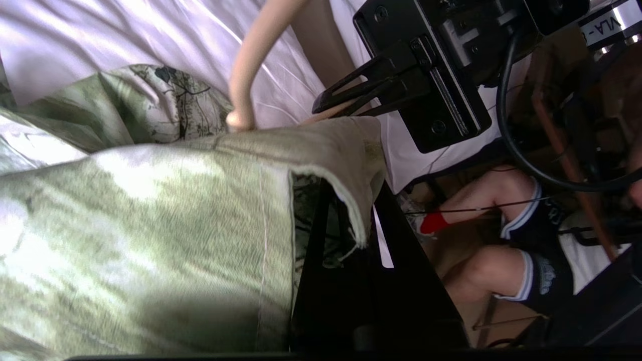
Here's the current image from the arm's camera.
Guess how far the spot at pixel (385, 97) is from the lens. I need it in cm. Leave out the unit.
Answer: 18.9
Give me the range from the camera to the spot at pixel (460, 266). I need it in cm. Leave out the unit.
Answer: 111.0
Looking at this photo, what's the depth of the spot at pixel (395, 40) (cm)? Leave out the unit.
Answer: 19.4
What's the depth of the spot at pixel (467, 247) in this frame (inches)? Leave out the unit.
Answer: 59.6
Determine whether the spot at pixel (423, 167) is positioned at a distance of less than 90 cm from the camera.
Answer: no
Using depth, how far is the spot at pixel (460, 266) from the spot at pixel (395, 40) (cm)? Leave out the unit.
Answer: 108.0
